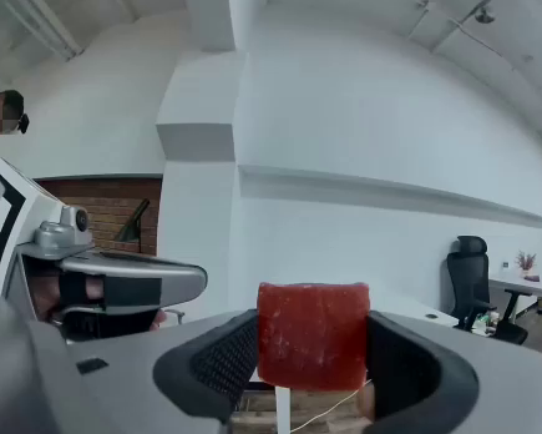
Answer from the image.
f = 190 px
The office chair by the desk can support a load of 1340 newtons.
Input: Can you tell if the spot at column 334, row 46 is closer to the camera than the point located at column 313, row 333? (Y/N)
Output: N
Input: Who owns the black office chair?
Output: The photo doesn't show who owns the chair, so I can't tell.
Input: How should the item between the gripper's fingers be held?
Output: Gently but firmly, without crushing it.
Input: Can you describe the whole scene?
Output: A gripper with black fingers holds a shiny red, blocky item in a room with high white walls. A black office chair stands by a white desk on the right, and part of a brick wall shows on the left. Another gray and black device is close to the camera on the left.
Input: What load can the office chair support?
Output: It can support 1340 newtons.
